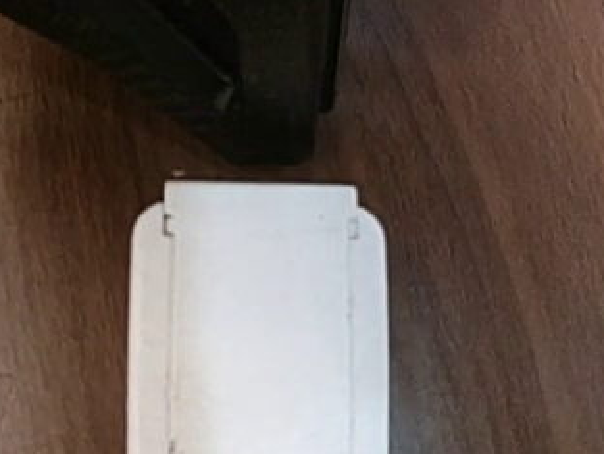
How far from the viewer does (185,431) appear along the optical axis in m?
0.08

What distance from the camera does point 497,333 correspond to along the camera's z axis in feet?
0.38

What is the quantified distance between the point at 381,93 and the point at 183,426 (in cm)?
7.1

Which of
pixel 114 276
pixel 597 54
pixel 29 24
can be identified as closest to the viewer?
pixel 29 24

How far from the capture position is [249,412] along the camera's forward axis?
0.269ft

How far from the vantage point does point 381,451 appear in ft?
0.28

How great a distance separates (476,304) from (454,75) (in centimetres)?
4.4

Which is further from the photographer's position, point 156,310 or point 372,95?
point 372,95

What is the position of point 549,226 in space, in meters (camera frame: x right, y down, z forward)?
(0.048, 0.000, 0.122)

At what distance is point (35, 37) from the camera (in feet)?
0.35

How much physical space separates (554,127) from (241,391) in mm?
85

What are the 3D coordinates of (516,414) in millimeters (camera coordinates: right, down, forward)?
(40, 34, 112)

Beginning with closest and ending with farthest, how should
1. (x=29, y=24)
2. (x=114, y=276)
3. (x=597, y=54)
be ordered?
(x=29, y=24) < (x=114, y=276) < (x=597, y=54)

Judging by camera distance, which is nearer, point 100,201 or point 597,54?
point 100,201

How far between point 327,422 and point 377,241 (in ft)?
0.08

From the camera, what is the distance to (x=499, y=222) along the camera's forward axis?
0.391ft

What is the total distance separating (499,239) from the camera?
0.389 feet

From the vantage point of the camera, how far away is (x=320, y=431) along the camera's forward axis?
83mm

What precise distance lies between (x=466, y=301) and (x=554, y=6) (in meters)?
0.07

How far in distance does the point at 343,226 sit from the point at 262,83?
2.2cm

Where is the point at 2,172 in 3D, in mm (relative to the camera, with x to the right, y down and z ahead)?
(-50, -9, 101)

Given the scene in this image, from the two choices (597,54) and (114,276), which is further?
(597,54)

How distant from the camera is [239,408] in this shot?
0.268ft
